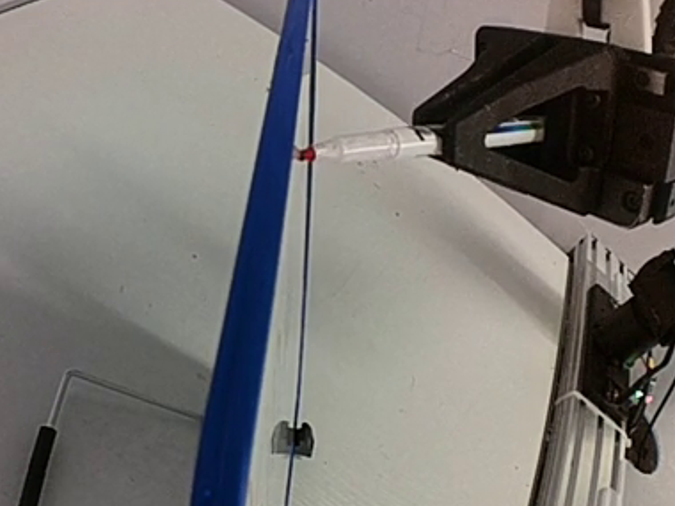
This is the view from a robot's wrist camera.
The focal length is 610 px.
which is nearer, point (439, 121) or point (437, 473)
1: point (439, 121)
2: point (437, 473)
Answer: 1
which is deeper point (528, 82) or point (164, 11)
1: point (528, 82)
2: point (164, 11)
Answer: 2
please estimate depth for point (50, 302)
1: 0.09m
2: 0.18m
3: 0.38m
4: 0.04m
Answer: 3
